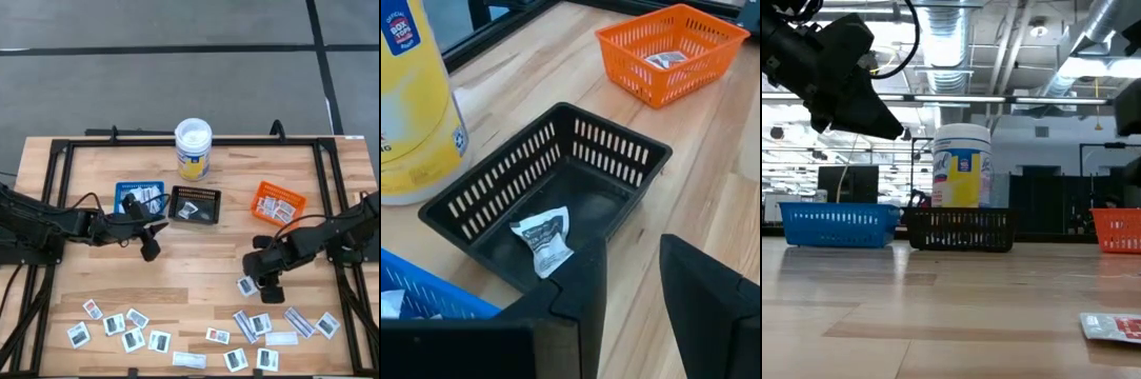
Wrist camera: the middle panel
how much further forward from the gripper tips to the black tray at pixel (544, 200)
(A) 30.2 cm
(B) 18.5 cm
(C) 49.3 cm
B
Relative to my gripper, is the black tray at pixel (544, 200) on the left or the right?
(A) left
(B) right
A
